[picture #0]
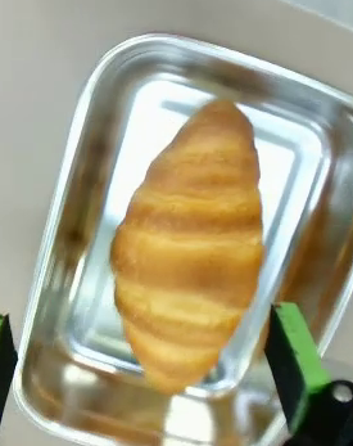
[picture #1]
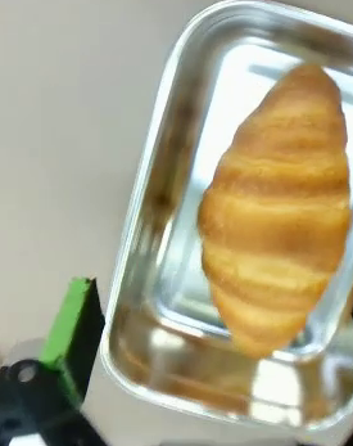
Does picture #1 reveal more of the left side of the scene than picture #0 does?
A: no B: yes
B
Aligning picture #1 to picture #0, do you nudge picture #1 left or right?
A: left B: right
A
